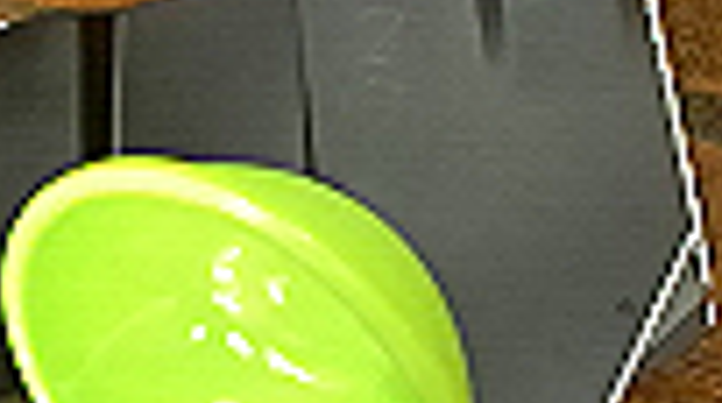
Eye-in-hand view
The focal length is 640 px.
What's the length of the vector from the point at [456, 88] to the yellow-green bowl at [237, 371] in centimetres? About 30 centimeters
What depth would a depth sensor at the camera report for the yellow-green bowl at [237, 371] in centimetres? About 17 centimeters
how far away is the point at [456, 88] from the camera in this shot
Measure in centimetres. About 42 centimeters
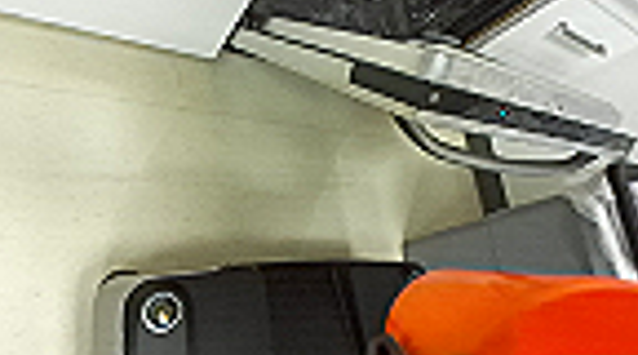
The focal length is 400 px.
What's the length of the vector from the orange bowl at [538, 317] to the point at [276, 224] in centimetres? About 98 centimeters
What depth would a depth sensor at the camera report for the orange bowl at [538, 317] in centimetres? About 10 centimeters
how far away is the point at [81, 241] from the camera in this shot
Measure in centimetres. About 82 centimeters
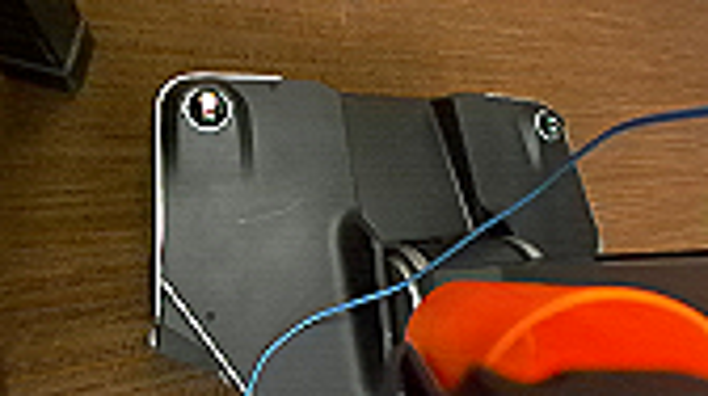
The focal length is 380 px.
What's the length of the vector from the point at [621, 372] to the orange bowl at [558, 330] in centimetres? About 7 centimeters
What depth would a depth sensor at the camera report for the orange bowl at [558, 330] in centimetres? About 15 centimeters
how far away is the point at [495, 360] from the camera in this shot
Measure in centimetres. About 11 centimeters
